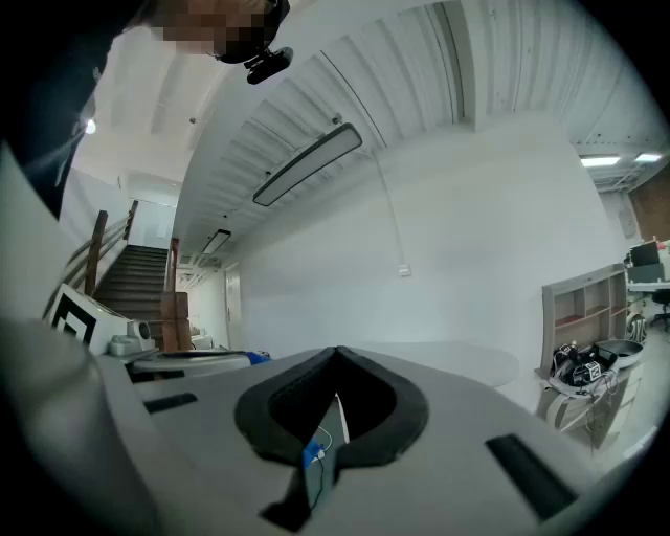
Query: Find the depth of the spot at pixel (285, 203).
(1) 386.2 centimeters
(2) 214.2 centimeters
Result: (2)
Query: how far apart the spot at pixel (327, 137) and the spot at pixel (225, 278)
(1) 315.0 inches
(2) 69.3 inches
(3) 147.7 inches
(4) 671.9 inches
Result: (3)
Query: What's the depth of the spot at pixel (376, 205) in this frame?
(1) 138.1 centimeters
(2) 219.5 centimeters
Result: (1)
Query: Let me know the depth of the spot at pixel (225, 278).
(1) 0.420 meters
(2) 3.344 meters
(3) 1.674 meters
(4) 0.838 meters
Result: (2)
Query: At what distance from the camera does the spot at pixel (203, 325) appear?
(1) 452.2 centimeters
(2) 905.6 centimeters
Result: (1)
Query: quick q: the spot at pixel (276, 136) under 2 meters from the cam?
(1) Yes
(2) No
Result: (1)
